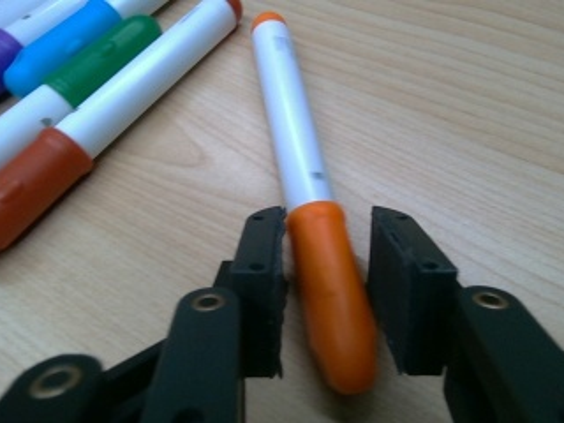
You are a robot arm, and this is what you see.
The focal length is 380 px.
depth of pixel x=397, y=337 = 75 mm.
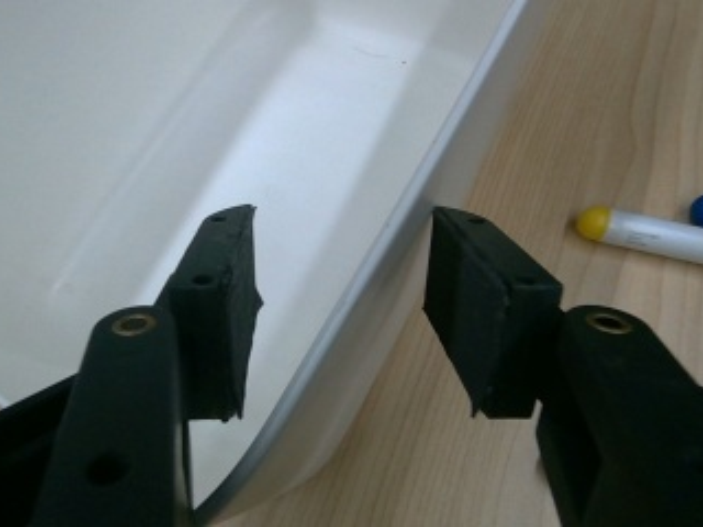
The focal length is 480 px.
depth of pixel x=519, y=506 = 185 mm.
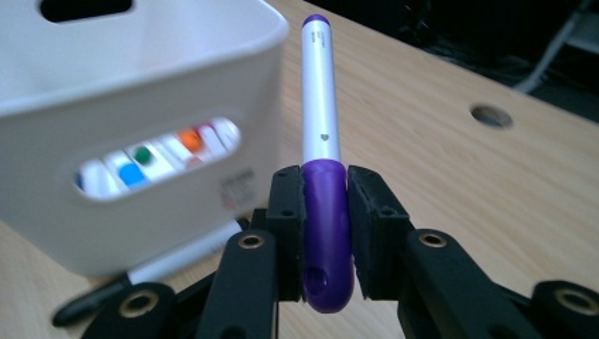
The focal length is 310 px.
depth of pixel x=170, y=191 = 179 mm.
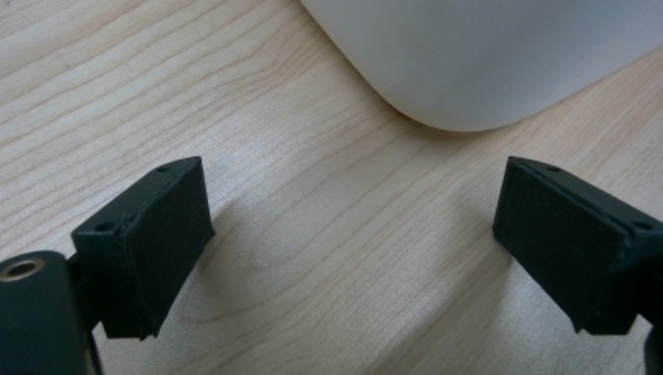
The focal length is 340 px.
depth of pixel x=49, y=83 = 136 mm.
